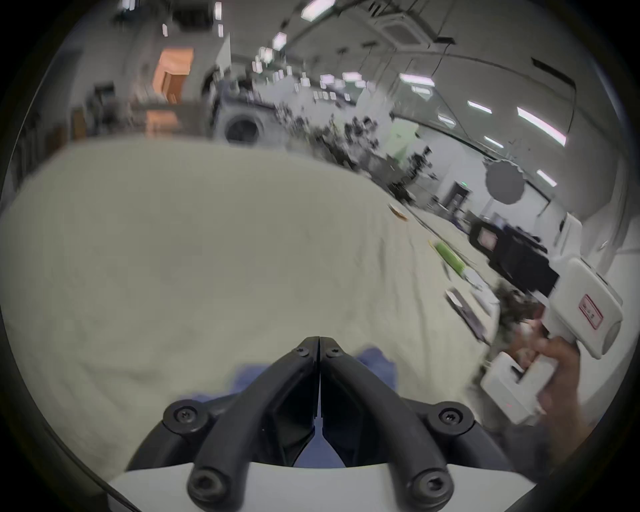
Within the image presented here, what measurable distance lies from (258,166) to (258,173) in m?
0.09

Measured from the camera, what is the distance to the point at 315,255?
36.2cm

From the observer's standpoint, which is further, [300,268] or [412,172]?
[412,172]

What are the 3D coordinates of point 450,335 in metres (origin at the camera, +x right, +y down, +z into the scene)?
(0.279, 0.170, 0.321)

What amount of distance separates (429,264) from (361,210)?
0.30 meters

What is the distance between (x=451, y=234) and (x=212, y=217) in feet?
7.17

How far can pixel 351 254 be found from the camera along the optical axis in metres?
0.41

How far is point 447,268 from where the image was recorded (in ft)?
1.90

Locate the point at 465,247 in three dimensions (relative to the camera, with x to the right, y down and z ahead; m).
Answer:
(1.527, -0.096, 1.607)

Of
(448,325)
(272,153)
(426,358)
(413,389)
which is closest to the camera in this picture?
(413,389)

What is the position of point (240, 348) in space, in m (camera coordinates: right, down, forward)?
(-0.091, 0.105, 0.185)

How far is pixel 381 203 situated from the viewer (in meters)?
0.89

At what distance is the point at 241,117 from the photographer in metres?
1.47

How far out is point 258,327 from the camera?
0.701ft

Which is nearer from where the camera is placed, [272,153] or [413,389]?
[413,389]

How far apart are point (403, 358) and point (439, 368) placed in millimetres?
86

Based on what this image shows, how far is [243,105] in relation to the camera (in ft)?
4.51

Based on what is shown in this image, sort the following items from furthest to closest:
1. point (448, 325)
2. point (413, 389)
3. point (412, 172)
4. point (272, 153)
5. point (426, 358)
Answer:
point (412, 172) → point (272, 153) → point (448, 325) → point (426, 358) → point (413, 389)

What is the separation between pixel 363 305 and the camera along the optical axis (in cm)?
31.0

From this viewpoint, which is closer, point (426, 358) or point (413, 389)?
point (413, 389)

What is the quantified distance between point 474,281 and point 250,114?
7.260 feet

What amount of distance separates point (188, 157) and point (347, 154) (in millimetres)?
4936

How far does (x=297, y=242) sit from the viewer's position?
0.37 metres
